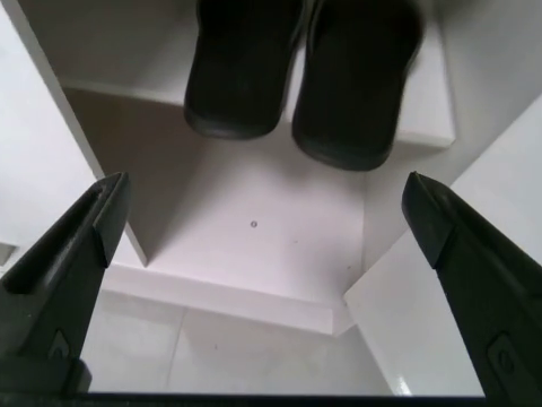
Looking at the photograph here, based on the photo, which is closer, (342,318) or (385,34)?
(385,34)

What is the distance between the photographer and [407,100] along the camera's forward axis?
280 mm

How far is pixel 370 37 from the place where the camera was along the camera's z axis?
0.935ft

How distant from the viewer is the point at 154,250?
47.2cm

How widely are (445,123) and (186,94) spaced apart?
0.18 metres

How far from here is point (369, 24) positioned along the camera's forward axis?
11.42 inches

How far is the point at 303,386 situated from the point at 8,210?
381 mm

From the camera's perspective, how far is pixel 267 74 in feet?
0.87

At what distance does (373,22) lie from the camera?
0.29 meters

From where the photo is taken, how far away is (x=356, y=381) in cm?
45.0

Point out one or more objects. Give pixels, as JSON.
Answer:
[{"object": "black slippers", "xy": [241, 68]}]

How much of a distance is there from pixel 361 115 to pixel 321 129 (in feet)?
0.10

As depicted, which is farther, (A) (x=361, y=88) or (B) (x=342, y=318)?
(B) (x=342, y=318)

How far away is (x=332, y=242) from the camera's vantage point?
47.3cm

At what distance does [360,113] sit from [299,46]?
0.258ft

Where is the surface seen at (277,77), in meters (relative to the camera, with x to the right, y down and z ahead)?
(0.004, -0.090, 0.264)

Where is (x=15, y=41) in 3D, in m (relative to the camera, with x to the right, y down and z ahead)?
(-0.125, -0.079, 0.170)
